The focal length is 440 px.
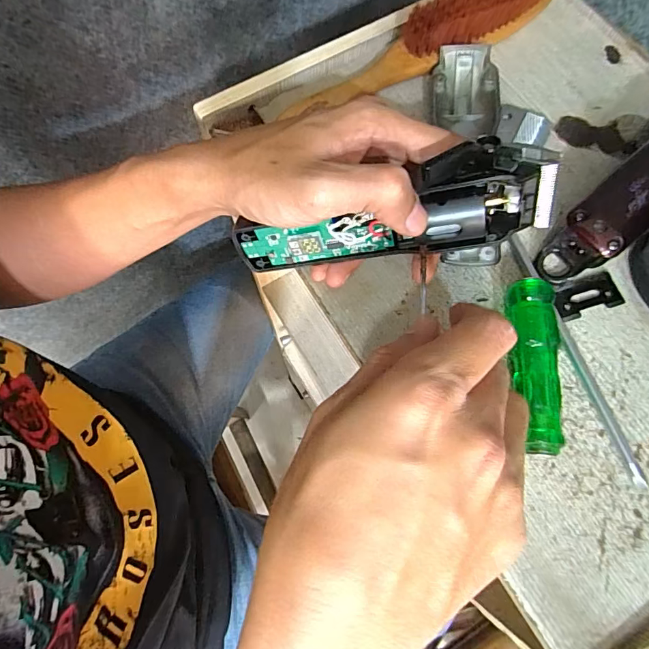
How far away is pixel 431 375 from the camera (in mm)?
149

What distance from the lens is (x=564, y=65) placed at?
31.6 cm

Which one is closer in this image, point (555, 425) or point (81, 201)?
point (555, 425)

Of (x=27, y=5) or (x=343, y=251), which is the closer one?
(x=343, y=251)

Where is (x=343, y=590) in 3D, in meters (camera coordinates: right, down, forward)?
(0.006, 0.081, 0.134)

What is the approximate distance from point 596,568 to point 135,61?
0.59 metres

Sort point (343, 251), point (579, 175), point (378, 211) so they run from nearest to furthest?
point (378, 211) < point (343, 251) < point (579, 175)

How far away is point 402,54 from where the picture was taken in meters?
0.30

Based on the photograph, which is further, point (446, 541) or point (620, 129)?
point (620, 129)

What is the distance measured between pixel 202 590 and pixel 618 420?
41.3 cm

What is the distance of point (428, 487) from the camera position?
141 mm

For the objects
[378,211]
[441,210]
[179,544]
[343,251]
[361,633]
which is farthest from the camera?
[179,544]

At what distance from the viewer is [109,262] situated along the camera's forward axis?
1.017 feet

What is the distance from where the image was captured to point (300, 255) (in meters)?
0.26

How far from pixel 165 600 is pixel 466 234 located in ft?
1.17

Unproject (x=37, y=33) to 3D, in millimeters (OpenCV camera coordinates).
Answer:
(-266, -270, 404)

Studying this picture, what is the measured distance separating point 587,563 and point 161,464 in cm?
31.6

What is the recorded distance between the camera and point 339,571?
13.5 cm

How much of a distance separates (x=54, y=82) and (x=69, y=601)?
1.548 ft

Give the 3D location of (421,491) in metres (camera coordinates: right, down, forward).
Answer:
(0.031, 0.054, 0.140)

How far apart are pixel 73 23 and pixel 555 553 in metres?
0.57

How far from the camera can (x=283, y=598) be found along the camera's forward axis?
5.44 inches

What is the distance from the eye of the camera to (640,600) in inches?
8.12
